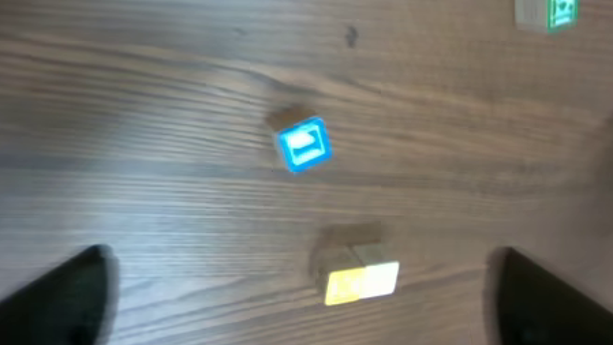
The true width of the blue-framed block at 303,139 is 0.03 meters.
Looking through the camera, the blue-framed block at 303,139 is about 0.28 meters away.
